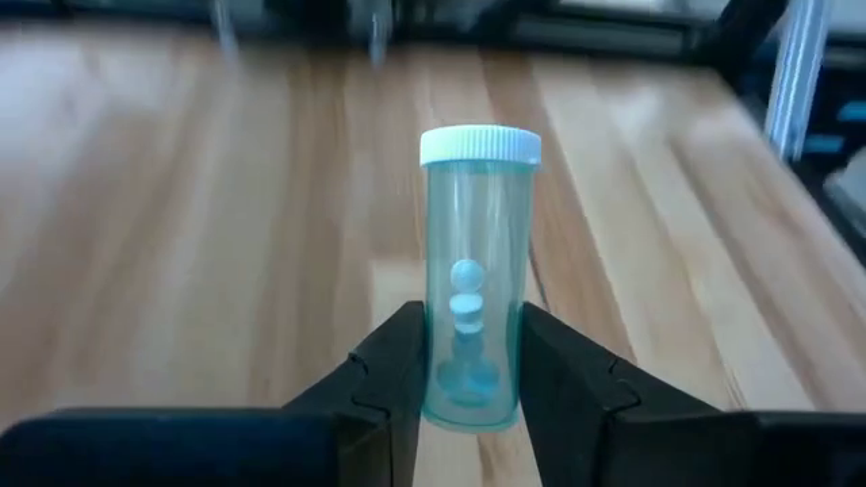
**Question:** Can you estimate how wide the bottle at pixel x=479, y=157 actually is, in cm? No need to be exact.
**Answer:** To fit around the bottle at pixel x=479, y=157, the fingers should spread 2 centimeters.

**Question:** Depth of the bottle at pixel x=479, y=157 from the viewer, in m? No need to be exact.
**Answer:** Relative to the camera, the bottle at pixel x=479, y=157 sits at a depth of 0.09 meters.

